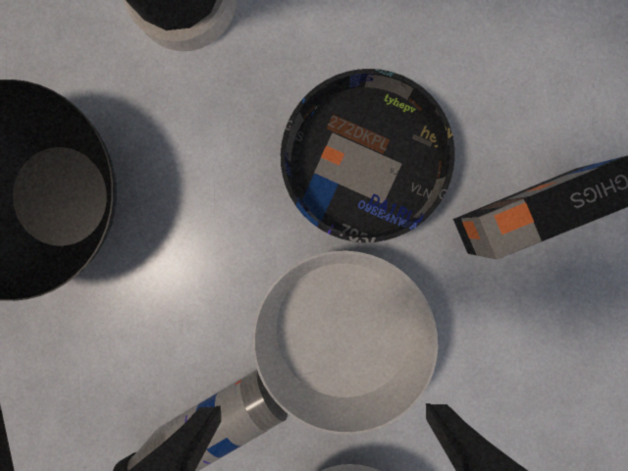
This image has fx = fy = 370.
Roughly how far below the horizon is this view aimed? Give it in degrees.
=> 86°
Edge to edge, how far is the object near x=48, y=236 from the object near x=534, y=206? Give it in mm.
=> 253 mm
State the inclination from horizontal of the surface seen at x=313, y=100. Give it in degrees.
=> 85°
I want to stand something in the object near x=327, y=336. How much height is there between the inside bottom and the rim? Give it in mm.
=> 33 mm
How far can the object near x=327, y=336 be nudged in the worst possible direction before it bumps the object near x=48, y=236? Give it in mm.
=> 121 mm
